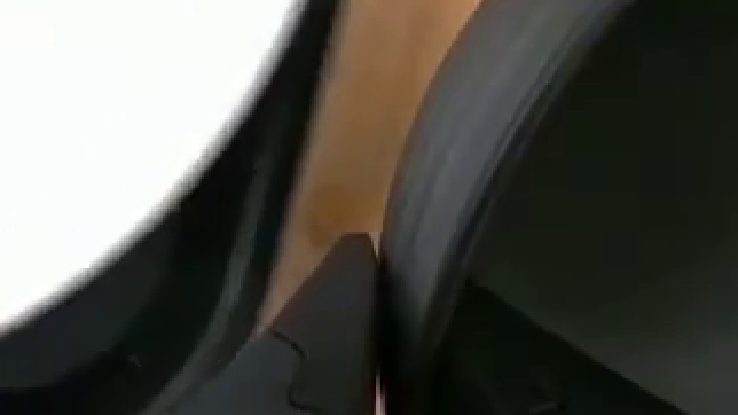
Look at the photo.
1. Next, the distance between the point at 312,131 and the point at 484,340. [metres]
0.139 m.
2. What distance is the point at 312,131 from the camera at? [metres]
0.207 m.
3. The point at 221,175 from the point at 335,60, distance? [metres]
0.046 m.
